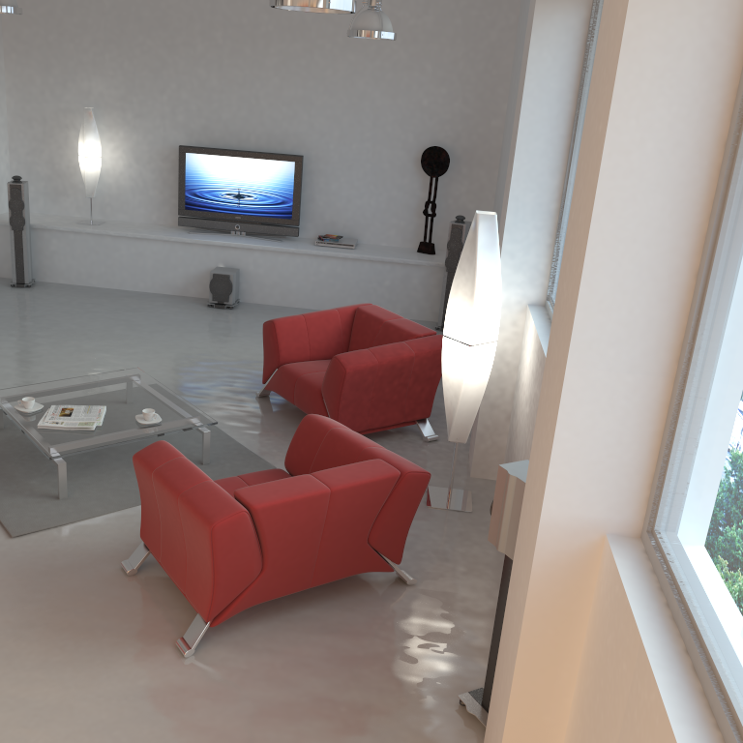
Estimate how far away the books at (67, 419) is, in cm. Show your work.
Endpoints: (42, 416), (104, 417)
Physical size ≈ 38.7 cm
Apparent size = √((104 - 42)² + (417 - 416)²) = 62 px
Focal length ≈ 860 px
Depth = focal length × physical size / apparent size = 860 × 38.7 / 62 = 536.8 cm
